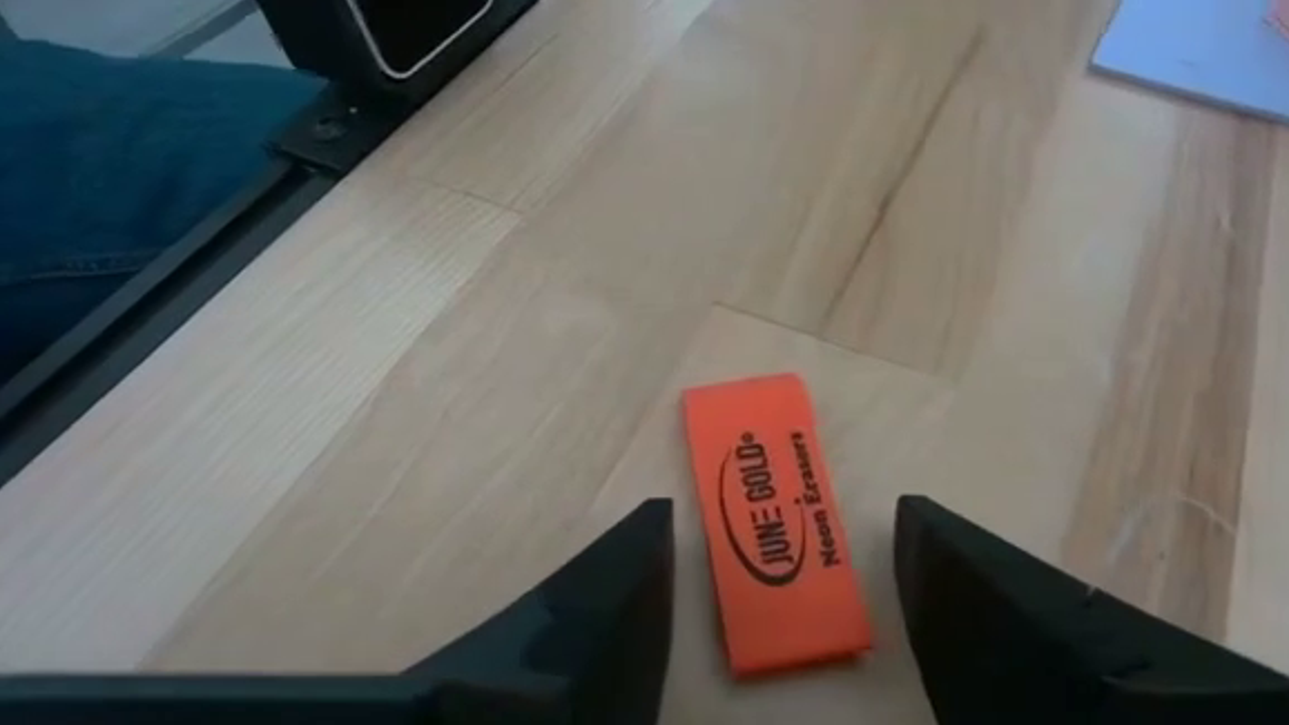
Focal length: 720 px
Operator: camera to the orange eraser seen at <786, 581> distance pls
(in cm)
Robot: 10.2
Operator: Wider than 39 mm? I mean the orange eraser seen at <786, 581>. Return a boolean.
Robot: False
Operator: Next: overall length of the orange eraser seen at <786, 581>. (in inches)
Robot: 1.8
